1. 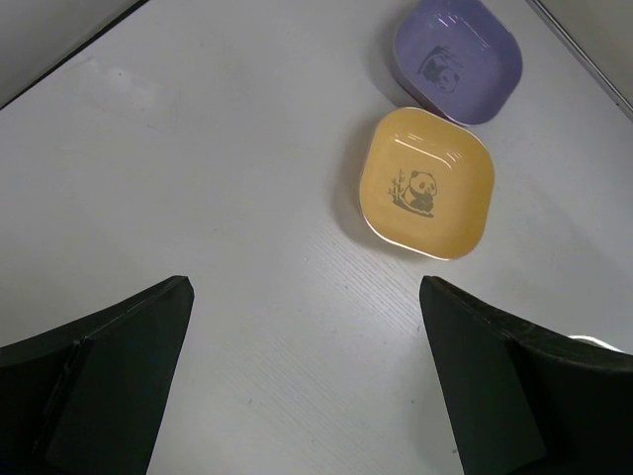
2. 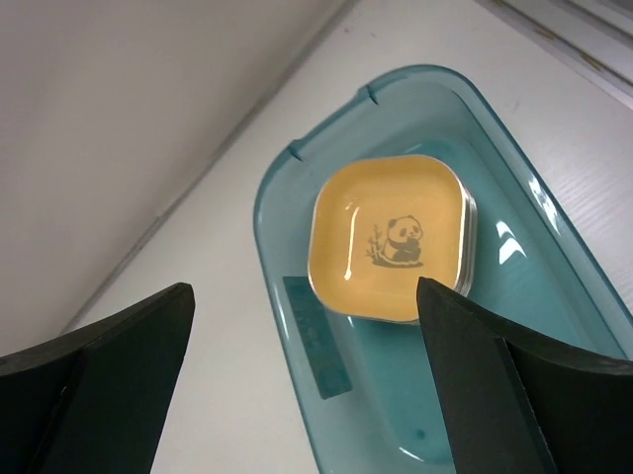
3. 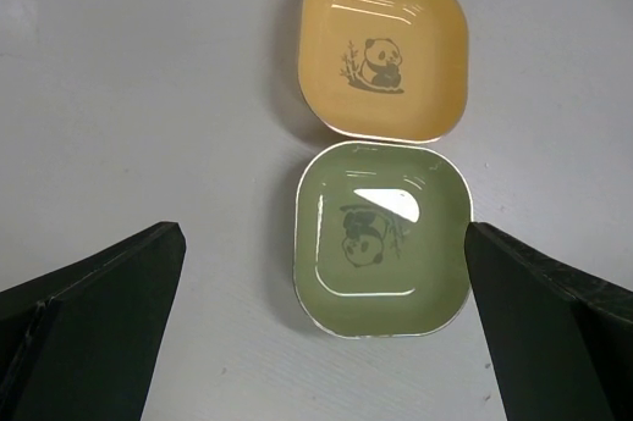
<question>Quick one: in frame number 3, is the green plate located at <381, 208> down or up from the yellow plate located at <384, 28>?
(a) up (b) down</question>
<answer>(b) down</answer>
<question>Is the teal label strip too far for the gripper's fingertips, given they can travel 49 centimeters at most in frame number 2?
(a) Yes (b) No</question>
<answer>(b) No</answer>
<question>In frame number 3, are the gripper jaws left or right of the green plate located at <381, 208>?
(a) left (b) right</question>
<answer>(a) left</answer>
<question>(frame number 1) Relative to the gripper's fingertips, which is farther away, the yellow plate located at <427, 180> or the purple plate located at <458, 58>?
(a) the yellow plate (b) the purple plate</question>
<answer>(b) the purple plate</answer>
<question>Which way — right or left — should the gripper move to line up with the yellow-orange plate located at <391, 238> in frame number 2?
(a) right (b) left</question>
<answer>(a) right</answer>
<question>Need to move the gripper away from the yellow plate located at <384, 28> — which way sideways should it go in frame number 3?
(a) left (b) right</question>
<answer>(a) left</answer>
